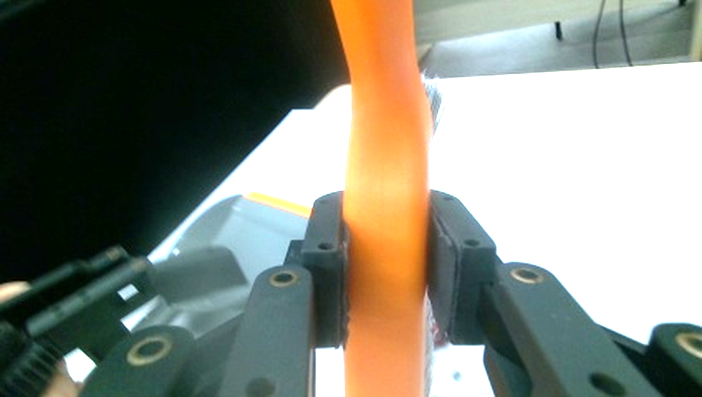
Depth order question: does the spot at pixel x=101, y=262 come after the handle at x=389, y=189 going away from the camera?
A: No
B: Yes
B
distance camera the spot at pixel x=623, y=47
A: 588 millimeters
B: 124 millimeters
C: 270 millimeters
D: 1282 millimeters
D
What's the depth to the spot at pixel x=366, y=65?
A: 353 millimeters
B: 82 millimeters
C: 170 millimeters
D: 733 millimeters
B
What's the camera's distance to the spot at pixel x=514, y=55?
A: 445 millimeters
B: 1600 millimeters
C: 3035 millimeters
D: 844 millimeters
B
